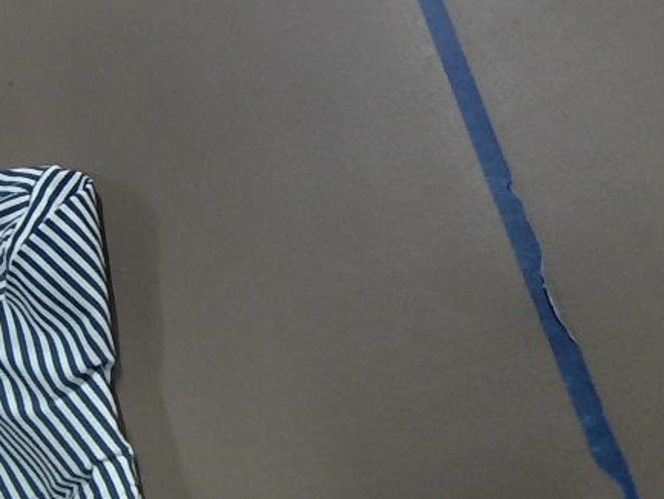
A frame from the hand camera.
distance camera pixel 378,43
Measure in inches. Digits only.
Answer: 12.9
the camera and pixel 483,66 less than 20 inches apart?
Answer: yes
Judging from the image, how far is pixel 212,143 from pixel 486,461 in inches? Digits only.
Answer: 7.3
Tell me how far into the scene pixel 289,208 sits, measured from the camera. Measure in inches. Digits only.
Answer: 12.6
Which is closer: pixel 486,461, pixel 212,143?
Answer: pixel 486,461
I want to know how far pixel 25,74 is from the camera. Measure in inches. Digits only.
Answer: 14.6
